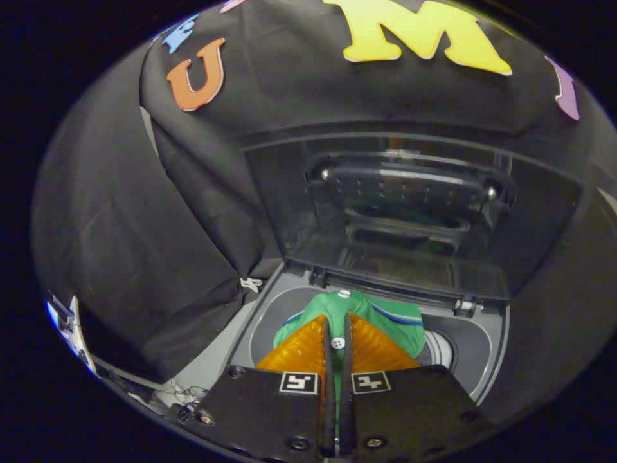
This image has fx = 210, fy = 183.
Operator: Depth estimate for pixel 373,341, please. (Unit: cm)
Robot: 9.8 centimeters
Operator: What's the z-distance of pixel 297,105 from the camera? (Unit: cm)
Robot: 40.7 centimeters
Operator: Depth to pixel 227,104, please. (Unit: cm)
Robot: 46.4 centimeters
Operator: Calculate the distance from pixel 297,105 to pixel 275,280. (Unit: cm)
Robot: 44.3 centimeters
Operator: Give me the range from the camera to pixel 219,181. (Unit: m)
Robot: 0.752 meters
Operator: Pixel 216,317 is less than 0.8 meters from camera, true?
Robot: No
